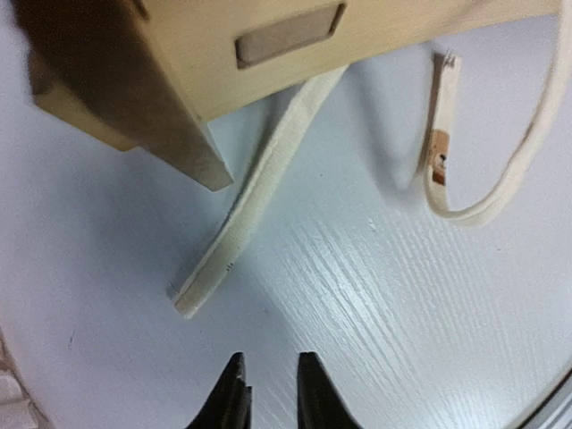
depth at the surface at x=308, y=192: 4.8 inches
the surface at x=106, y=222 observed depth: 4.6 inches
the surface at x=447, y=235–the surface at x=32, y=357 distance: 8.6 inches
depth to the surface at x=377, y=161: 4.9 inches
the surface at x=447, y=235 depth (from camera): 5.0 inches
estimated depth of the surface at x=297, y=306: 4.8 inches
